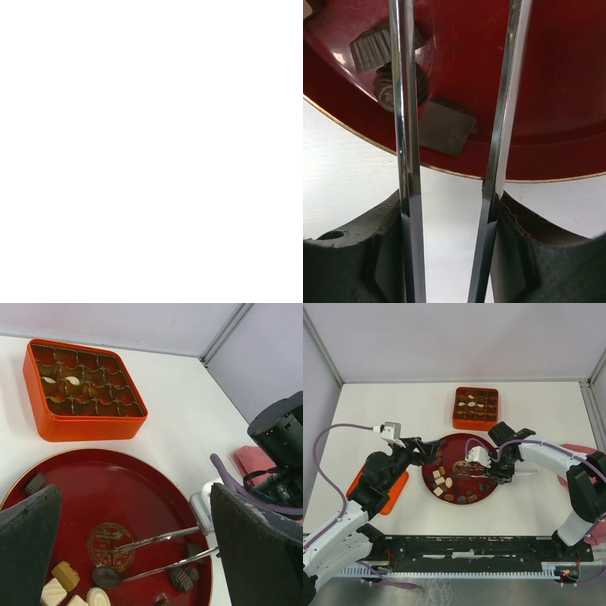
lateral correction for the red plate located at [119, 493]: left
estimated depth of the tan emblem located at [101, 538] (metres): 0.372
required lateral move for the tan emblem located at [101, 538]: left
